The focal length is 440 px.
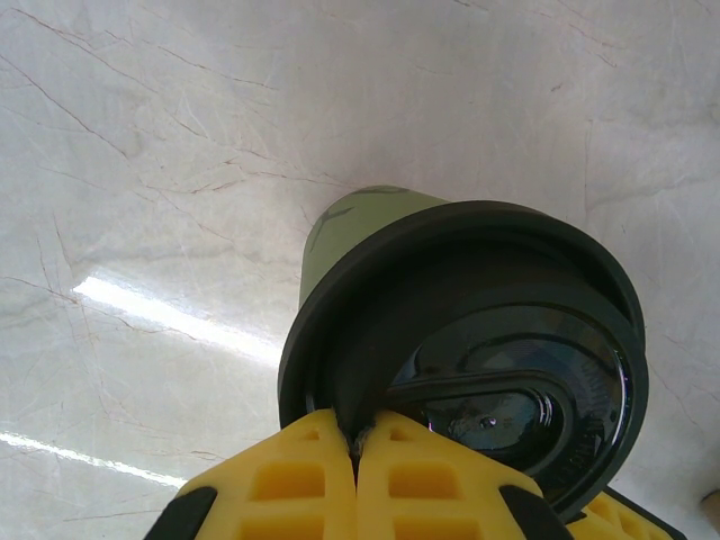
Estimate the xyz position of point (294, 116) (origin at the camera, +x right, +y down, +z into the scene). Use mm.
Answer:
(-24, -62, 175)

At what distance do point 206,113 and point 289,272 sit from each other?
2.91 inches

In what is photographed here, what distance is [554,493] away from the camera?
0.338ft

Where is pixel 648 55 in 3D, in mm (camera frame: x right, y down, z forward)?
(129, -95, 192)

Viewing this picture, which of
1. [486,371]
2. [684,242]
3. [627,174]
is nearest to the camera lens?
[486,371]

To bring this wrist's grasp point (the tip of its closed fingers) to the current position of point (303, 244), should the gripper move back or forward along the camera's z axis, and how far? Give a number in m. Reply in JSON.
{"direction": "forward", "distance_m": 0.103}

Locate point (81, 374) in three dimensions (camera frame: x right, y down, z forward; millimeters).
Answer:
(-123, 47, 198)

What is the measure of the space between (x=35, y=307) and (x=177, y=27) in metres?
0.128

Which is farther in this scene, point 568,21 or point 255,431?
point 255,431

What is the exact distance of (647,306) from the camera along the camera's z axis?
0.799 ft

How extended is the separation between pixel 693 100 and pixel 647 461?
228 mm

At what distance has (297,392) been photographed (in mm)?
94

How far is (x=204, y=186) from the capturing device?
179 mm

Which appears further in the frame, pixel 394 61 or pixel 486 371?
pixel 394 61

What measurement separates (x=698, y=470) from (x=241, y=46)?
0.387 metres

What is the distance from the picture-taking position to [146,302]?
192 millimetres

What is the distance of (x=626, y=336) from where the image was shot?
87mm

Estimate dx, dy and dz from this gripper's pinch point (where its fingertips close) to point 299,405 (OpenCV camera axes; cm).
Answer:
(-1.3, -0.6, 0.3)

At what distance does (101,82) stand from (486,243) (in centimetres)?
15.2

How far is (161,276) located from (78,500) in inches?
5.20

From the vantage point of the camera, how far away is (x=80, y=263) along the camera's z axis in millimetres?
181

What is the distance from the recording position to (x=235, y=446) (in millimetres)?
228

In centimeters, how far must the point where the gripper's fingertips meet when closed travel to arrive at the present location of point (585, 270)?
6.1

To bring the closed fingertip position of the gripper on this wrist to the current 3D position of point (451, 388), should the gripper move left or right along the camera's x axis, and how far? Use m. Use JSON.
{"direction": "right", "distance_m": 0.018}

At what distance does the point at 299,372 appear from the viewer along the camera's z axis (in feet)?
0.301

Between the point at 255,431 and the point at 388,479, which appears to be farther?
the point at 255,431

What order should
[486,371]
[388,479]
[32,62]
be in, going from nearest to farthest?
1. [388,479]
2. [486,371]
3. [32,62]
